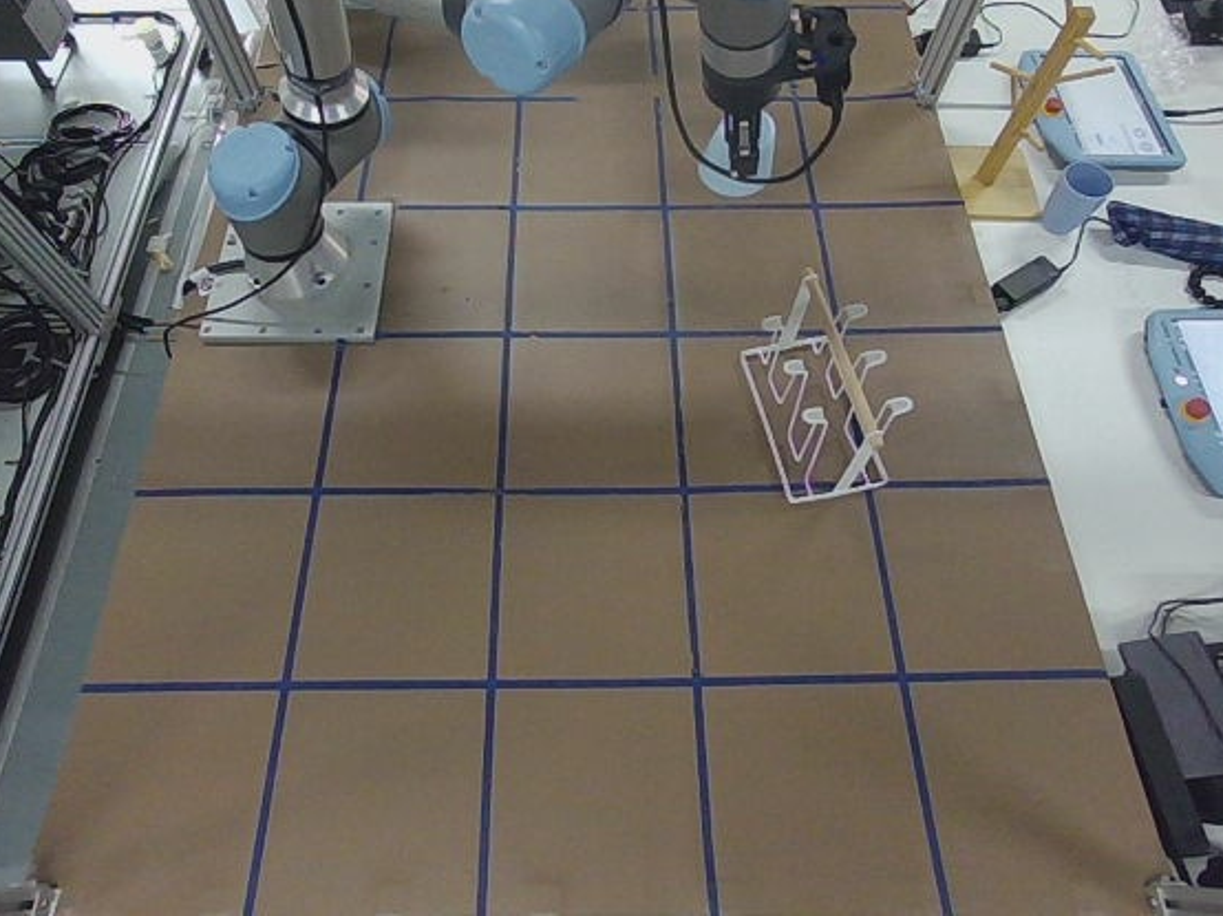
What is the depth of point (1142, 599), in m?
1.061
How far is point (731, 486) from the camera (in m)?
1.065
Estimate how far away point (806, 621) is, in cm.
97.6
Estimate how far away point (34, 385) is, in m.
1.871
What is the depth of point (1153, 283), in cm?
130.8
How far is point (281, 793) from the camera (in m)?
0.890
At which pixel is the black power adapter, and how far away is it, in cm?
(1007, 290), 128.0 cm
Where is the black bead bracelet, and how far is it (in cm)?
(1204, 270), 130.8 cm
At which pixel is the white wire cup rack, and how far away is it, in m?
(809, 385), 1.139 m
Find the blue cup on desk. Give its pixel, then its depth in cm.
(1076, 195), 129.0 cm
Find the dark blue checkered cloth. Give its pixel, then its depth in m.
(1157, 232), 1.306 m
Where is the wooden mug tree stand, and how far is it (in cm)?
(996, 177), 139.4 cm
